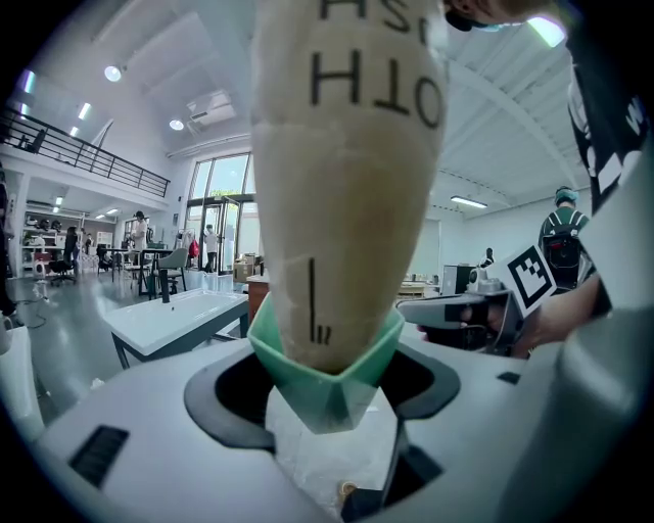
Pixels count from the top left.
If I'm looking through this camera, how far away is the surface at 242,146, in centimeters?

The depth is 422.6 cm.

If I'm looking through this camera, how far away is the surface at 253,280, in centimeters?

The depth is 161.5 cm.

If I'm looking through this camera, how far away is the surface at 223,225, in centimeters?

The depth is 456.2 cm.

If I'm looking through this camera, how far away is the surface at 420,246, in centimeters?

The depth is 452.3 cm.

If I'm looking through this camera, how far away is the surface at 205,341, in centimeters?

The depth is 84.6 cm.

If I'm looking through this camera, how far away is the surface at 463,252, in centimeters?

The depth is 437.6 cm.

